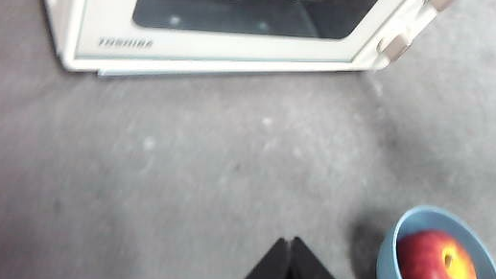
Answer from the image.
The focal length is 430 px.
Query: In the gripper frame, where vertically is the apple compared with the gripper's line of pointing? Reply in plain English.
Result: Jog 151 mm down.
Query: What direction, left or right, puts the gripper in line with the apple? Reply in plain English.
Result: Right, that's it.
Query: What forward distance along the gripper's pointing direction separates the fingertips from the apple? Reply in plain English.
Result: 196 mm in the pointing direction.
